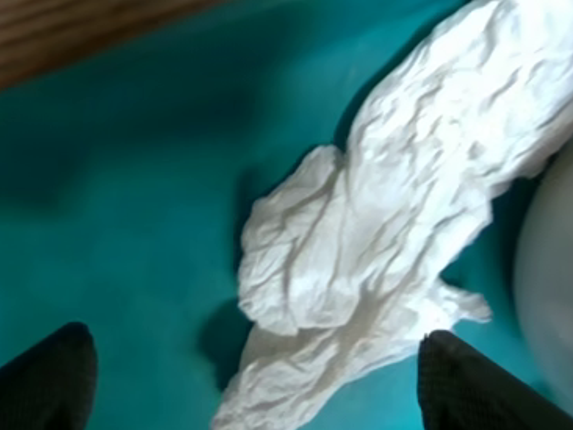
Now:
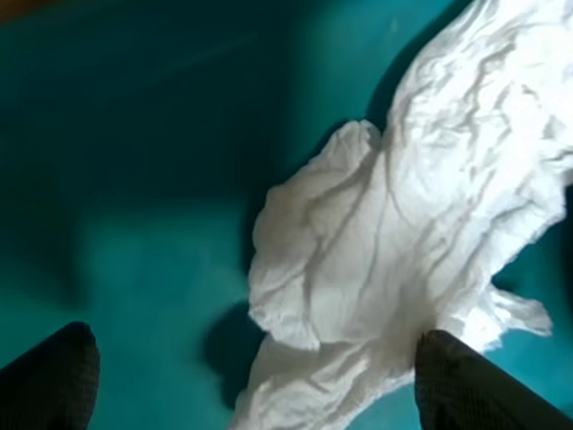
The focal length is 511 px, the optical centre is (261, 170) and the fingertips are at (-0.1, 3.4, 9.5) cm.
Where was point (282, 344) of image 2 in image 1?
[266, 331]
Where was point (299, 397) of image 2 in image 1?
[281, 375]
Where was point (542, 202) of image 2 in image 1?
[473, 209]
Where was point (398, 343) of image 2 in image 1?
[363, 328]
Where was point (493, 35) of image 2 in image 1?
[427, 78]
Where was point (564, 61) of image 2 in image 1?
[480, 98]
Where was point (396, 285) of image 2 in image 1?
[358, 279]
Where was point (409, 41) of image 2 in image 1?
[365, 82]
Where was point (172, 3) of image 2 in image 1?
[177, 56]
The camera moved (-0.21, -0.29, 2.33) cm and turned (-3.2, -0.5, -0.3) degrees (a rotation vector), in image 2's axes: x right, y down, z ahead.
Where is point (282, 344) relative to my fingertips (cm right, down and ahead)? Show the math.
Match in image 1: (266, 331)
Lens distortion: small
Corrected for the turn = (266, 331) rotated by (3.2, 0.5, 0.3) degrees = (270, 300)
Parallax in y = 300 - 344 = -44 px
Pixels from centre = 300 - 170 = 130 px
Depth = (focal length × move down - pixels from centre × move ahead) / parallax = (511 × (-0.29) - 130 × 2.33) / (-44) = (-148.19 - 302.9) / (-44) = -451.09 / (-44) = 10.3 cm
Right of the camera = (x - centre x) × depth / focal length = (282 - 261) × 10.3 / 511 = 0.4 cm
Down from the camera = (y - centre y) × depth / focal length = (344 - 170) × 10.3 / 511 = 3.5 cm
Offset = (right, down, depth) - fingertips = (0.4, 3.5, 10.3) - (-0.1, 3.4, 9.5) = (0.5, 0.1, 0.8) cm
Would closing now pinch that exact spot? maybe
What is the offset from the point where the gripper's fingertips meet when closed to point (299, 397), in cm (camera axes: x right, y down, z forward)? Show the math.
Match in image 1: (281, 375)
Lens distortion: small
Corrected for the turn = (281, 375) rotated by (3.2, 0.5, 0.3) degrees = (284, 343)
Parallax in y = 343 - 397 = -54 px
Pixels from centre = 343 - 170 = 173 px
Depth = (focal length × move down - pixels from centre × move ahead) / parallax = (511 × (-0.29) - 173 × 2.33) / (-54) = (-148.19 - 403.09) / (-54) = -551.28 / (-54) = 10.2 cm
Right of the camera = (x - centre x) × depth / focal length = (299 - 261) × 10.2 / 511 = 0.8 cm
Down from the camera = (y - centre y) × depth / focal length = (397 - 170) × 10.2 / 511 = 4.5 cm
Offset = (right, down, depth) - fingertips = (0.8, 4.5, 10.2) - (-0.1, 3.4, 9.5) = (0.9, 1.1, 0.7) cm
Would closing now pinch that exact spot? maybe
